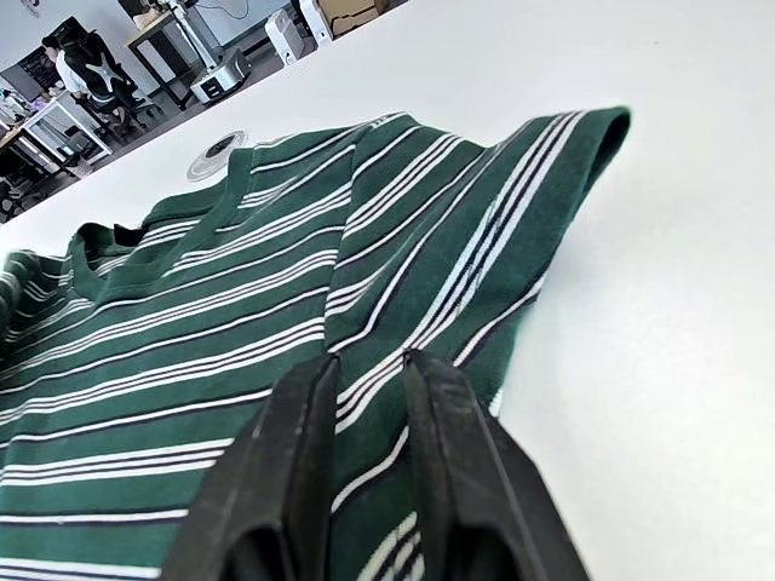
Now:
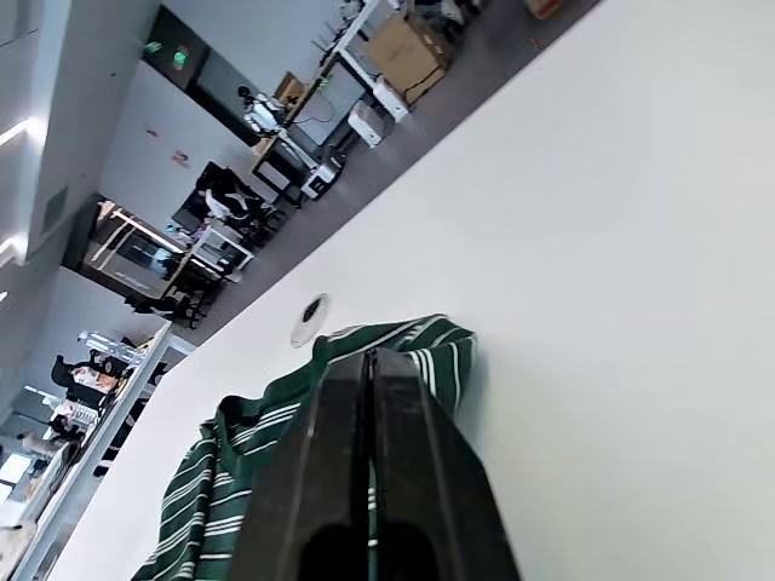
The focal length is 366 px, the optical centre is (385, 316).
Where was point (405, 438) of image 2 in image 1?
on the gripper
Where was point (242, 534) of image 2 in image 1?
on the gripper
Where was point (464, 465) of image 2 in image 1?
on the gripper
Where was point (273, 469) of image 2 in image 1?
on the gripper
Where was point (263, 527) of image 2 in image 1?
on the gripper
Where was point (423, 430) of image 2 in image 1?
on the gripper
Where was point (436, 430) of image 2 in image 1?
on the gripper
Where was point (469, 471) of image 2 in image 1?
on the gripper
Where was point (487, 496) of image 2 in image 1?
on the gripper
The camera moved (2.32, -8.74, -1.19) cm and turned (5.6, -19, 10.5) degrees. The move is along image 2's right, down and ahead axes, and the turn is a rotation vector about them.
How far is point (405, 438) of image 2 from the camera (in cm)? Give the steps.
Match in image 1: it moves with the camera, so can't triangulate
Estimated depth ≈ 6.3 cm
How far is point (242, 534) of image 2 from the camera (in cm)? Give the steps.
Match in image 1: it moves with the camera, so can't triangulate
Estimated depth ≈ 5.6 cm
